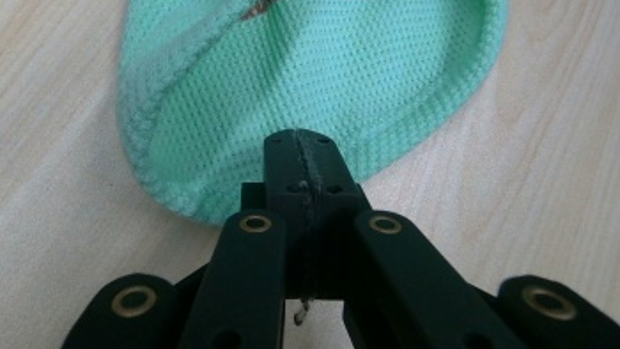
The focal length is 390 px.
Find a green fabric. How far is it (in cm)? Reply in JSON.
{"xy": [356, 62], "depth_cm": 12.7}
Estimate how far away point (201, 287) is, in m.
0.05
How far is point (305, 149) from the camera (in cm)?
8.9
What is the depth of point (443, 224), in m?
0.12
